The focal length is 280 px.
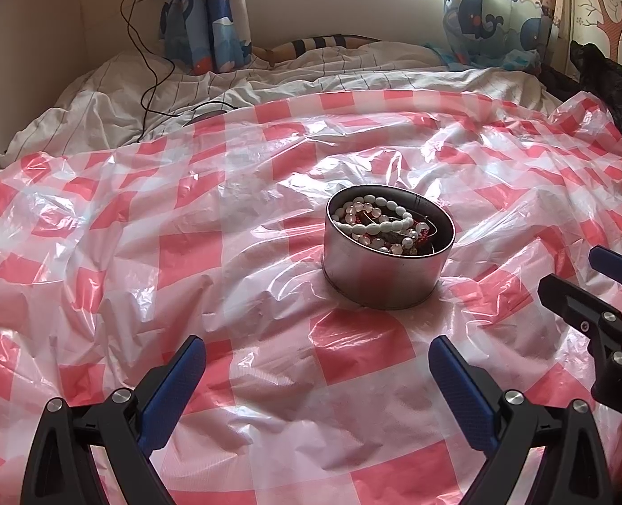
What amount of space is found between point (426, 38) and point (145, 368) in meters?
1.251

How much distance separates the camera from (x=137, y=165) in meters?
0.365

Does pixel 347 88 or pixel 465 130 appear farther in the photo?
pixel 347 88

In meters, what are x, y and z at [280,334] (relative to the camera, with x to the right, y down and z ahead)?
(-0.020, 0.053, 0.173)

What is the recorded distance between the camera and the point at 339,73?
24.08 inches

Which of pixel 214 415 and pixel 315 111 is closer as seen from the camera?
pixel 214 415

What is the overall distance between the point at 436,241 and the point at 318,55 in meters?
0.747

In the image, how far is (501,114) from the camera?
17.80 inches

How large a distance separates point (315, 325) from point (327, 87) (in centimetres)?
57.3

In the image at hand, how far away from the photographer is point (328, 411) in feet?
0.453

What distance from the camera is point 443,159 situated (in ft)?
1.076

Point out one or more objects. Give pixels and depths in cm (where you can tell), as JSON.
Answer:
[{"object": "round silver tin", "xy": [384, 269], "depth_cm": 16.7}, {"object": "red-and-white checked plastic sheet", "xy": [228, 283], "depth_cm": 19.1}, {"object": "black charger cable", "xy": [160, 78]}]

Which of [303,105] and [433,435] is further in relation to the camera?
[303,105]

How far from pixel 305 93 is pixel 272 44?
413mm

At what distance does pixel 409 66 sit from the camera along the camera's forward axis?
66.9cm

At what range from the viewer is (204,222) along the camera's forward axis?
231 mm

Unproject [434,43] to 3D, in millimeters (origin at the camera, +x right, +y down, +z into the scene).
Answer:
(477, -828, 772)

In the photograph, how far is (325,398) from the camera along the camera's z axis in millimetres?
142
